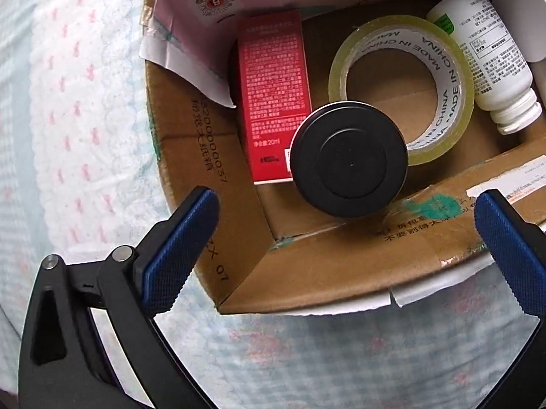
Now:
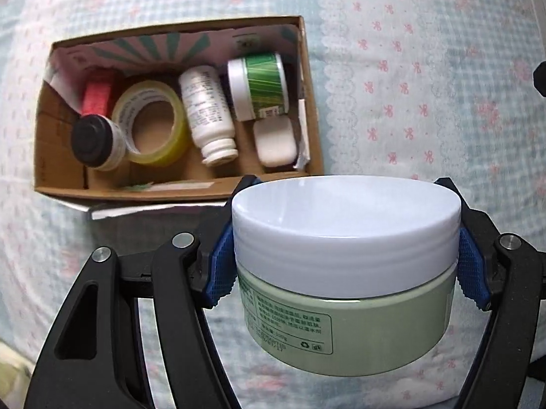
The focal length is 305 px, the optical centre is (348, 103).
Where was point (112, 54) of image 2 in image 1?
out of view
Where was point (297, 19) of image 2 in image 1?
out of view
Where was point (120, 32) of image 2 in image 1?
out of view
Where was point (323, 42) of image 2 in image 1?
out of view
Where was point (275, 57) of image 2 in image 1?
out of view
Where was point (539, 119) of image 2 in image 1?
out of view
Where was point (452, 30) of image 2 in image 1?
out of view
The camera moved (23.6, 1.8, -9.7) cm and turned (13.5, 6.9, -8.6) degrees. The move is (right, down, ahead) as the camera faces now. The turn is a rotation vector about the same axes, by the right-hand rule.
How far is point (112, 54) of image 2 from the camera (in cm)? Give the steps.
Match in image 1: out of view, so can't triangulate
Depth by eye ≈ 27.3 cm
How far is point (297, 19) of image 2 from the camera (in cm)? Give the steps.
Match in image 1: out of view, so can't triangulate
Depth by eye ≈ 29.5 cm
